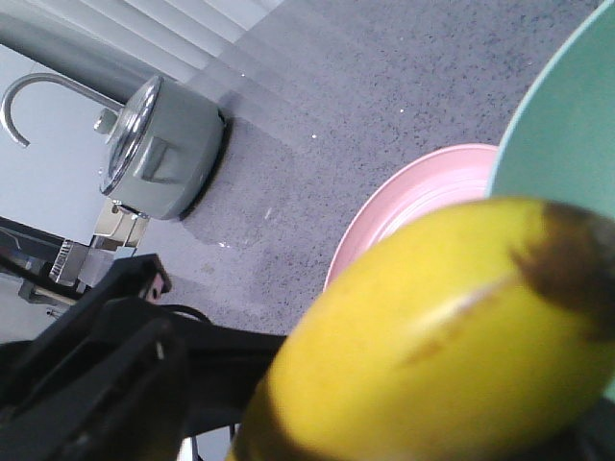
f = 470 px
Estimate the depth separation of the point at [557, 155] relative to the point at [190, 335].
Around 4.8 cm deeper.

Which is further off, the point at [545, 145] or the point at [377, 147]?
That's the point at [377, 147].

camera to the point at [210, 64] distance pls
I'd say 124.1 cm.

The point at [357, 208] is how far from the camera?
Looks like 44.4 cm.

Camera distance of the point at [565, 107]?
Depth: 19.4 cm.

